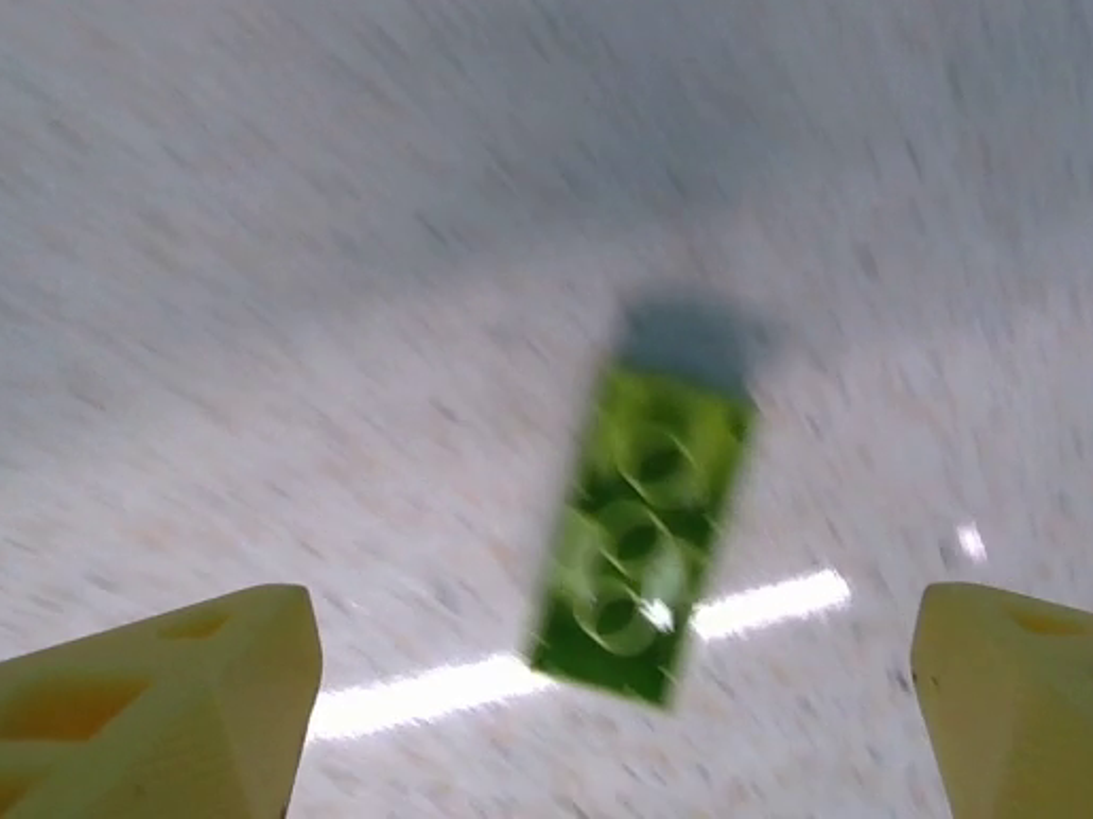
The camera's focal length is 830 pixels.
### I'm about to grab the green lego. How wide is it?
2.9 centimetres

### How long would the green lego be if I held it up to a ruler?
A) 6.4 centimetres B) 3.0 centimetres
A) 6.4 centimetres

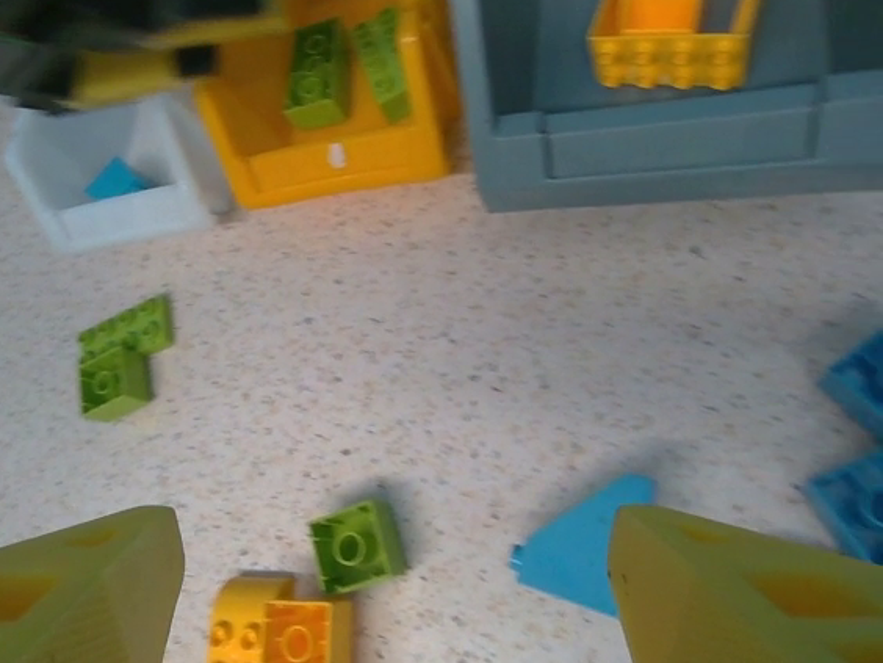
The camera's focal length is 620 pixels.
### I'm about to grab the small green square at (356, 541). How wide is it?
A) 3.6 centimetres B) 5.5 centimetres C) 8.2 centimetres D) 2.4 centimetres
A) 3.6 centimetres

